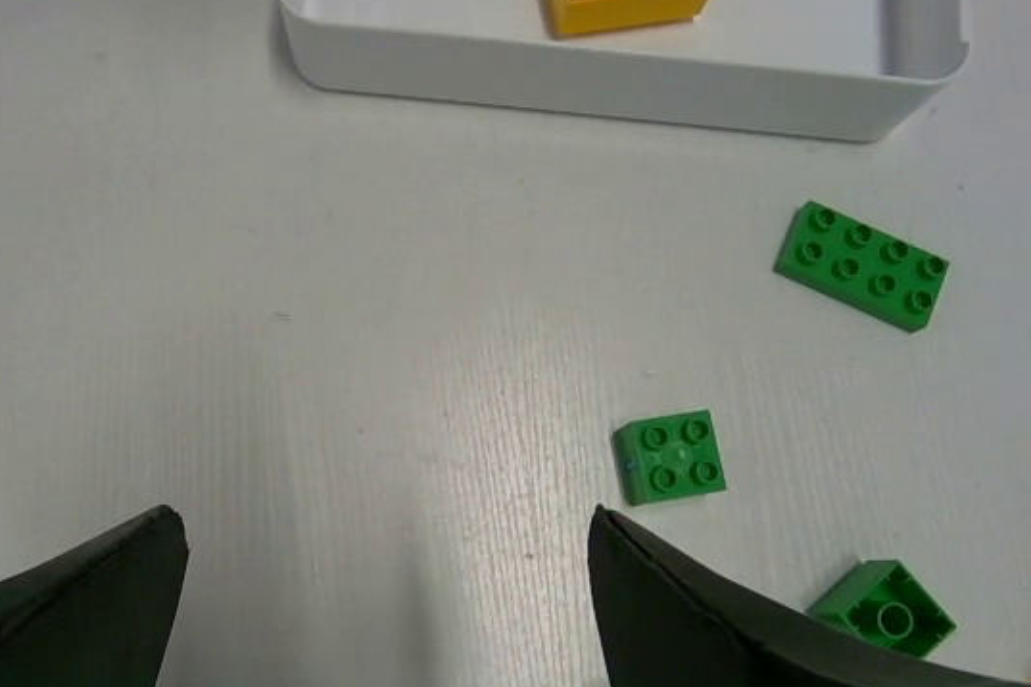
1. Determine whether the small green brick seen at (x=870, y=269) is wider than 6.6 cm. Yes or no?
no
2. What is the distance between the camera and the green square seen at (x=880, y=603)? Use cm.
Depth: 27.7 cm.
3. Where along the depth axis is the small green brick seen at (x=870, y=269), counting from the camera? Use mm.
307 mm or so.
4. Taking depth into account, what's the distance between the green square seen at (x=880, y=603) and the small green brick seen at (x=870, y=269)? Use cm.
Just about 13.5 cm.
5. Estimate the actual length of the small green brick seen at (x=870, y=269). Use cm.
It comes to about 6.4 cm.
